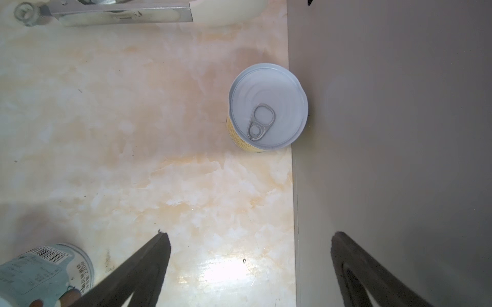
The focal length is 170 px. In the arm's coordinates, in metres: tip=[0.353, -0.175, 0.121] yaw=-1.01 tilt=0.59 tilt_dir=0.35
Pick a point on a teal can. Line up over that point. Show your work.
Teal can: pixel (48, 276)
Where the gripper would land: (233, 203)
Offset right in the image ~ -0.156 m
Offset up in the image ~ -0.046 m
Image right, in the arm's axes = (cos(yaw), sin(yaw)) = (cos(-1.01), sin(-1.01)) = (0.532, -0.847)
Image up, in the arm's axes = (-sin(yaw), cos(yaw)) = (0.847, 0.532)
Move = offset right * image right + offset up * image up = -0.156 * (0.532, -0.847) + (-0.046) * (0.847, 0.532) = (-0.122, 0.108) m
Goal = tip + move = (0.353, -0.175) + (-0.122, 0.108) = (0.231, -0.067) m
Length of the move = sqrt((-0.122)**2 + 0.108**2) = 0.163 m
Lined up already (within 0.02 m)? 0.163 >= 0.02, so no
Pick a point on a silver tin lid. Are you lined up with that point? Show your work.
Silver tin lid: pixel (267, 95)
Where the gripper would land: (233, 203)
Offset right in the image ~ 0.026 m
Offset up in the image ~ 0.100 m
Image right, in the arm's axes = (cos(yaw), sin(yaw)) = (cos(-1.01), sin(-1.01)) = (0.532, -0.847)
Image up, in the arm's axes = (-sin(yaw), cos(yaw)) = (0.847, 0.532)
Move = offset right * image right + offset up * image up = 0.026 * (0.532, -0.847) + 0.100 * (0.847, 0.532) = (0.099, 0.031) m
Goal = tip + move = (0.353, -0.175) + (0.099, 0.031) = (0.452, -0.144) m
Length of the move = sqrt(0.099**2 + 0.031**2) = 0.104 m
Lined up (within 0.02 m)? 0.104 >= 0.02, so no
